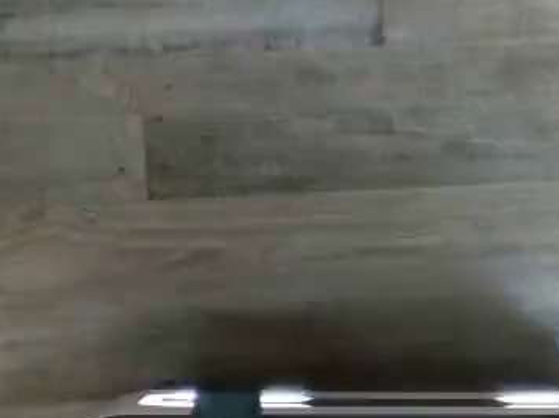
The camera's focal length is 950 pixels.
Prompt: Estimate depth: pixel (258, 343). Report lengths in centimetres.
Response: Depth: 94.9 cm.

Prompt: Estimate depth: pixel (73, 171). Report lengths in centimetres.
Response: Depth: 96.9 cm.

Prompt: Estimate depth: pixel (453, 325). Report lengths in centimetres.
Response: Depth: 93.4 cm.

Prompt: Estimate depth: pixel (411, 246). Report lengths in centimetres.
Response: Depth: 94.0 cm.

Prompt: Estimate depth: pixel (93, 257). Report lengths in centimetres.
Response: Depth: 96.5 cm.

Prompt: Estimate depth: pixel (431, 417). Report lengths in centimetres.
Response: Depth: 61.2 cm.

